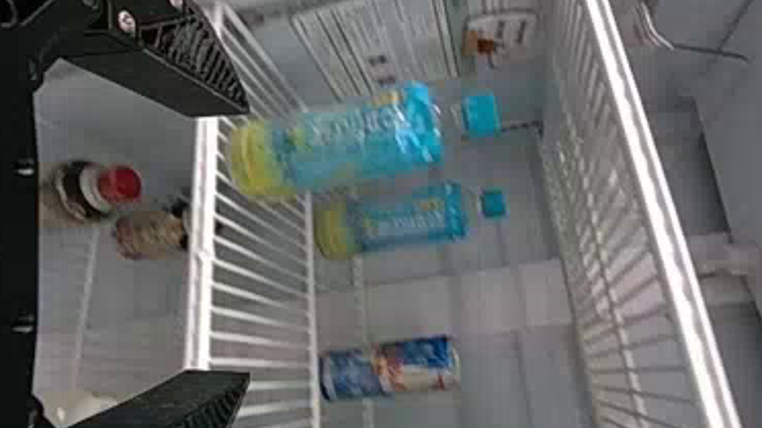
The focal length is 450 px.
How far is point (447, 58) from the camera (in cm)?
47.9
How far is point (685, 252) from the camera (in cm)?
22.7
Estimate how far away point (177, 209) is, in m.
0.558
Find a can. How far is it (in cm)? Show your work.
Position in the image: (414, 365)
Endpoints: (319, 376), (458, 361)
Apparent size = √((458 − 319)² + (376 − 361)²) = 140 px
Real size ≈ 13.4 cm
Distance from the camera = focal length × real size ÷ apparent size = 450 × 13.4 ÷ 140 = 43.1 cm
